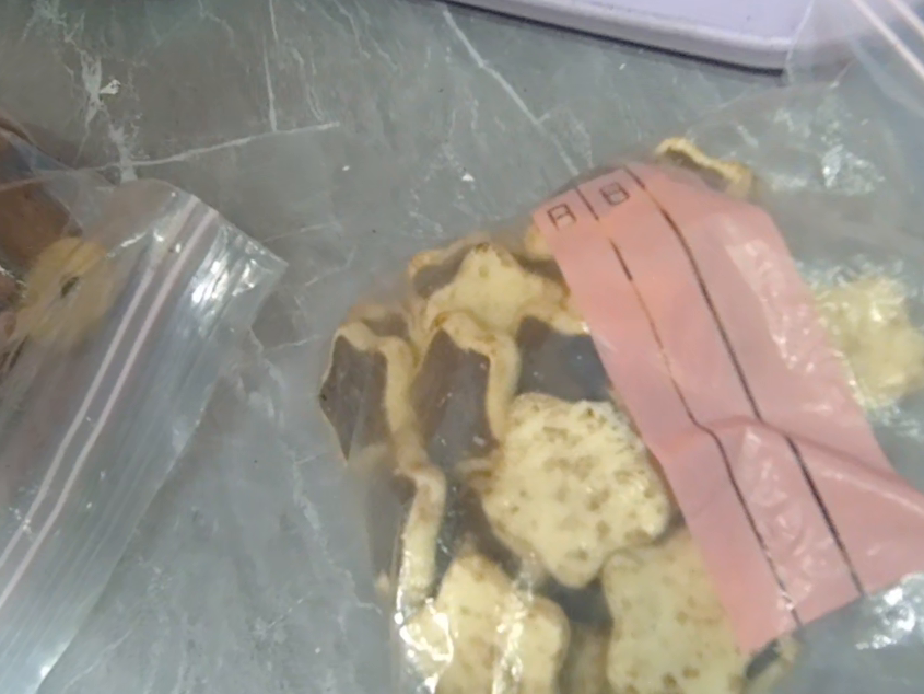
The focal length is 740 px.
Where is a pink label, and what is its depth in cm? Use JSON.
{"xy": [809, 528], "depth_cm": 11.6}
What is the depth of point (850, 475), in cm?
11.8
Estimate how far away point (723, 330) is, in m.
0.128
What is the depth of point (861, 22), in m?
0.167
